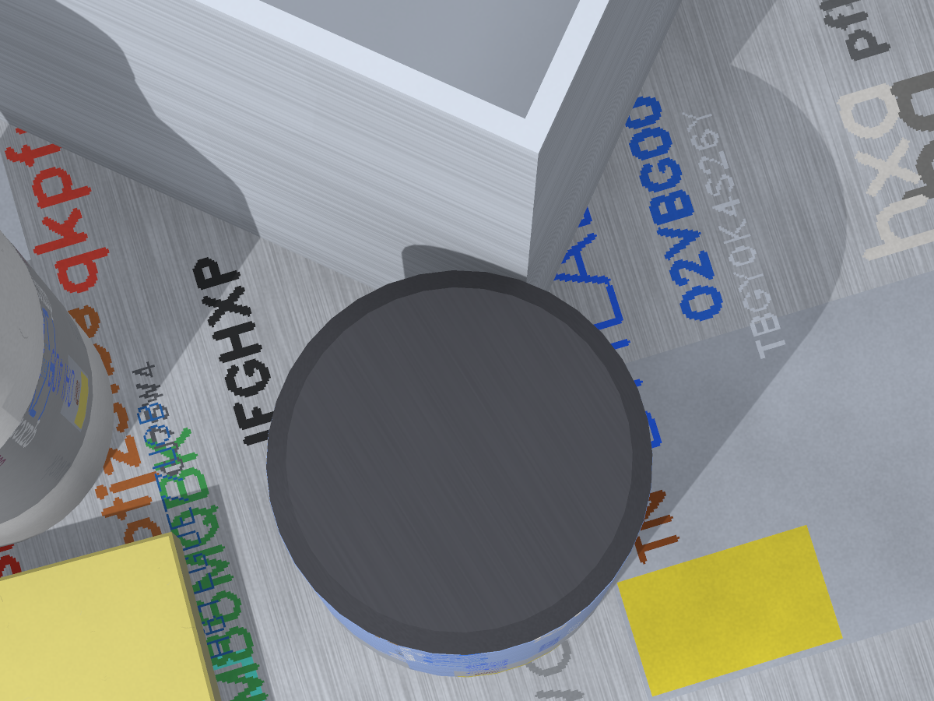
Which has the larger depth value, the can at column 459, row 470 or the spot at pixel column 31, row 138?
The spot at pixel column 31, row 138

Please verify whether the lens is less than 30 cm from the spot at pixel column 428, row 122. Yes or no?
No

Between the can at column 459, row 470 and the spot at pixel column 370, row 283, what's the distance?
Approximately 11.9 cm

Would you say the spot at pixel column 370, row 283 sits under 40 cm away from the camera? Yes or no?
No

Please verify whether the lens is less than 100 cm from the spot at pixel column 404, row 639. Yes or no?
Yes

Can you measure the spot at pixel column 513, row 554 to the spot at pixel column 31, row 138?
Approximately 18.7 cm

Give me the depth of the spot at pixel column 158, row 660.
Approximately 67.7 cm

Give the depth of the spot at pixel column 513, row 554 relative to the camera.
Approximately 59.2 cm

